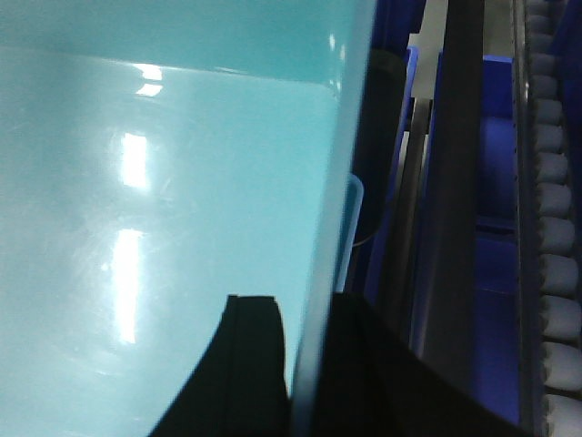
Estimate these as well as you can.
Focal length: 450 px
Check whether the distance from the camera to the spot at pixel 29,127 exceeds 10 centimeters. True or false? True.
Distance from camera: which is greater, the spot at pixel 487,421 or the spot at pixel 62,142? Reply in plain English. My answer is the spot at pixel 62,142.
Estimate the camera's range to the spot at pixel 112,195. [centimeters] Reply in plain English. It's 20.8 centimeters away.
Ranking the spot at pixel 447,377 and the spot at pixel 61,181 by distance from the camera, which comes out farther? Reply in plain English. That would be the spot at pixel 447,377.
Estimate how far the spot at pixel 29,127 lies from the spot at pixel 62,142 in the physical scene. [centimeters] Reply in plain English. Roughly 1.9 centimeters.
